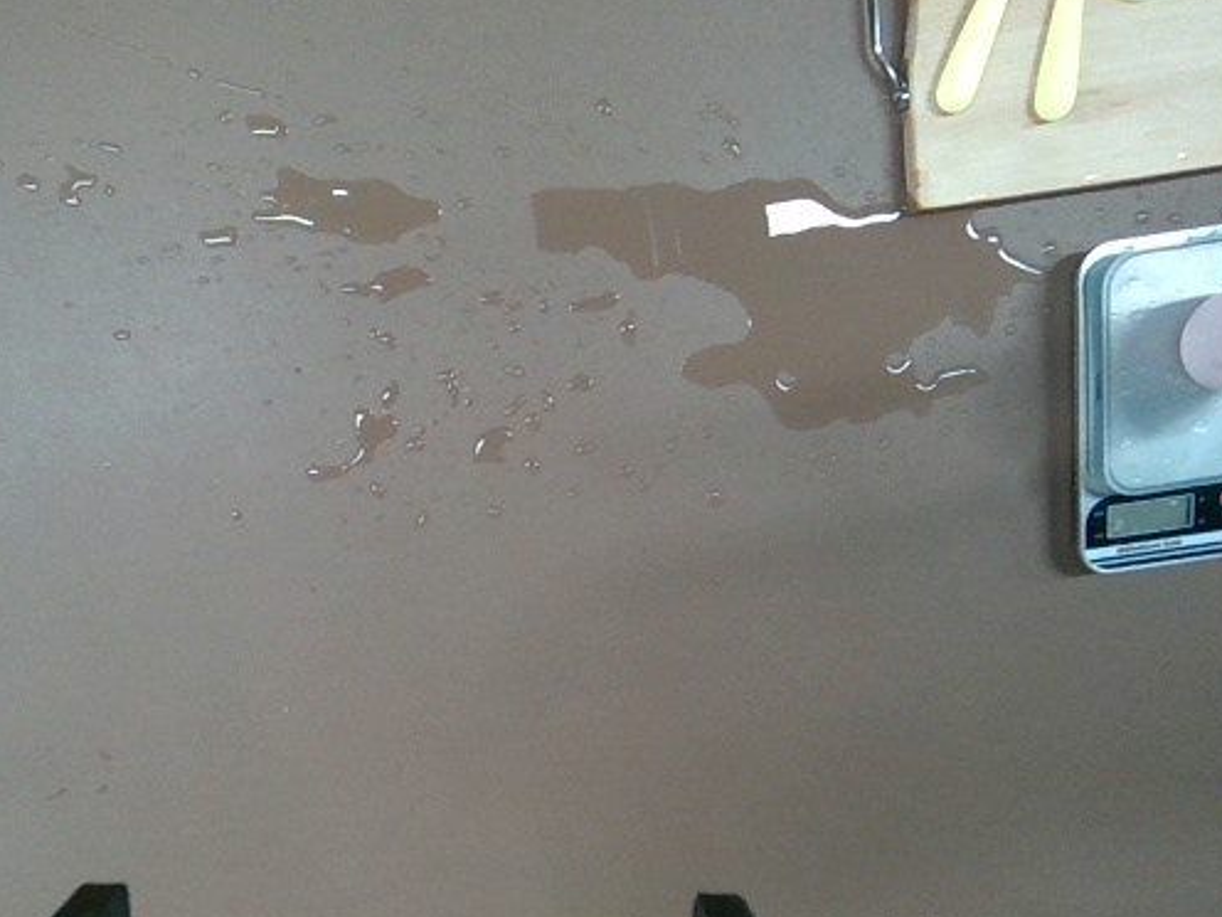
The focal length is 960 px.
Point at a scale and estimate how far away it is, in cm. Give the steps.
Pixel: (1164, 440)
Edges: (1165, 232), (1165, 563)
Size in the image = 563 - 232 = 331 px
True size ≈ 20.1 cm
Distance = focal length * true size / size in the image = 960 * 20.1 / 331 = 58.3 cm
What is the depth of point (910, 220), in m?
0.574
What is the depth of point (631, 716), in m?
0.642
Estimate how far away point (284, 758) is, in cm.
64.5
